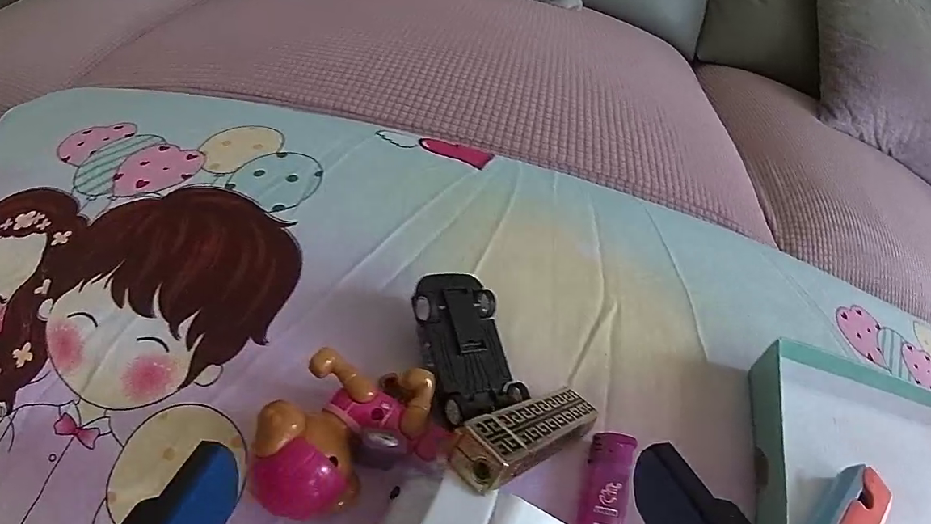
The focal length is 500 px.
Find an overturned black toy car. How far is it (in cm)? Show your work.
Pixel: (464, 348)
Opposite edges: (421, 358), (497, 331)
Apparent size = √((497 - 421)² + (358 - 331)²) = 81 px
Actual size ≈ 3.5 cm
Depth = focal length × actual size / apparent size = 500 × 3.5 / 81 = 21.6 cm
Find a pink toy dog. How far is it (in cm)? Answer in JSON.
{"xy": [339, 441], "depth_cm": 16.8}
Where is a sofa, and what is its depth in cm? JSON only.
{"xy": [436, 20], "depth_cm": 49.9}
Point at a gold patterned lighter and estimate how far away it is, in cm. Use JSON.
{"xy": [520, 437], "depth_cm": 16.1}
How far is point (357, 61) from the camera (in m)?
0.419
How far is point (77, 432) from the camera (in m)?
0.178
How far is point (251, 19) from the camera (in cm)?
48.4
